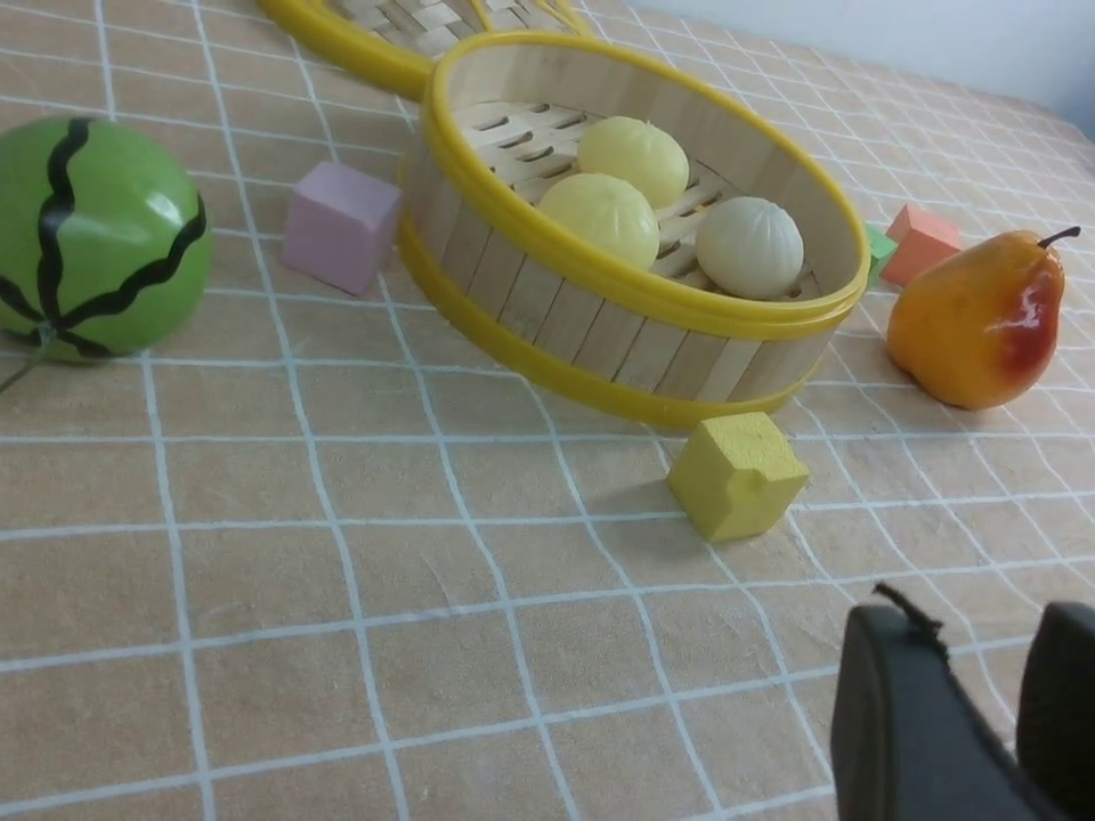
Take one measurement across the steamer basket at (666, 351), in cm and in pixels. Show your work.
Physical size ≈ 19.5 cm
Edge pixels: (422, 134), (830, 338)
Size in pixels = √((830 - 422)² + (338 - 134)²) = 456 px
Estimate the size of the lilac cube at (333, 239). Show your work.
Physical size ≈ 4.7 cm
Edge pixels: (317, 277), (362, 172)
Size in pixels = √((362 - 317)² + (277 - 172)²) = 114 px
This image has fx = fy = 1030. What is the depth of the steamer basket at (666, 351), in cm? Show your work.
Distance from the camera = focal length × physical size / size in pixels = 1030 × 19.5 / 456 = 44.0 cm
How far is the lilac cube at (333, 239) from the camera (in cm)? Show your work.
Distance from the camera = focal length × physical size / size in pixels = 1030 × 4.7 / 114 = 42.5 cm
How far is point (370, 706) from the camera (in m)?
0.298
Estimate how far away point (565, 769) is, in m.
0.305
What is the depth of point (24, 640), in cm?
27.2
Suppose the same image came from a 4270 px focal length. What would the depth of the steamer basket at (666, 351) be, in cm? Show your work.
Distance from the camera = focal length × physical size / size in pixels = 4270 × 19.5 / 456 = 182.6 cm
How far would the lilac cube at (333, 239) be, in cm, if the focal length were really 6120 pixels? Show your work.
Distance from the camera = focal length × physical size / size in pixels = 6120 × 4.7 / 114 = 252.3 cm
